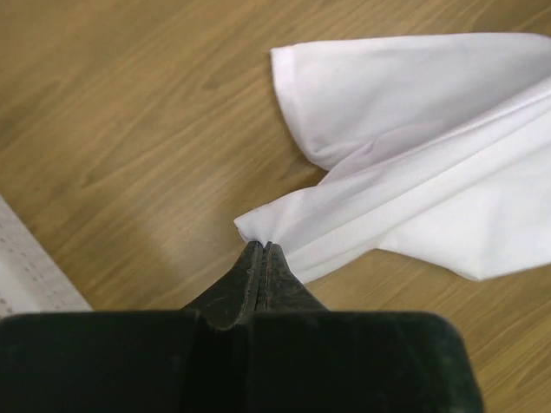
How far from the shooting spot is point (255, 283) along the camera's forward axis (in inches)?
3.77

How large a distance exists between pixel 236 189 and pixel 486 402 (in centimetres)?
30.3

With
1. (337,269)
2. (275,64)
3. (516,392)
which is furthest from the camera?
(516,392)

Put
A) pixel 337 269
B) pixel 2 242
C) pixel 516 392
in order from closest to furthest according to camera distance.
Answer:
pixel 2 242, pixel 337 269, pixel 516 392

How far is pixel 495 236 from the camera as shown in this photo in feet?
0.913

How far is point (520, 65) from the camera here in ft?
0.882

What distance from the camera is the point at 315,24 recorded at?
0.888ft

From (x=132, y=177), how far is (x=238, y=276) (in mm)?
202

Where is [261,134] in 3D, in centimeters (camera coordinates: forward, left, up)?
(27.5, 1.1, 5.8)

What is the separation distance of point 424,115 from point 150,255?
24.7cm

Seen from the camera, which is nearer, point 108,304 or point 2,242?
point 2,242

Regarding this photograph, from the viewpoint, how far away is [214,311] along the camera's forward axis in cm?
7.6

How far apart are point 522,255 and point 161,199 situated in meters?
0.305

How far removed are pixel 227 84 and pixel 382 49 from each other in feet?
0.411

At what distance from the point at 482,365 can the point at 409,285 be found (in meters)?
0.107

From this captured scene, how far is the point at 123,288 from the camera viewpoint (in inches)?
10.83

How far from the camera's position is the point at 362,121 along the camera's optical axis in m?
0.269

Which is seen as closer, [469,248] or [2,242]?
[2,242]

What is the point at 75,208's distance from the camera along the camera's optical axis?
26.8cm

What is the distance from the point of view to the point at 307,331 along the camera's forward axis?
0.107 feet

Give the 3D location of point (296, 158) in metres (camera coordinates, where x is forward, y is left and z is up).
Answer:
(0.278, -0.017, 0.039)

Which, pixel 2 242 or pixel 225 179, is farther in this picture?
pixel 225 179

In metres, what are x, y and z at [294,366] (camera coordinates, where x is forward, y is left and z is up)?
(0.030, -0.002, -0.015)
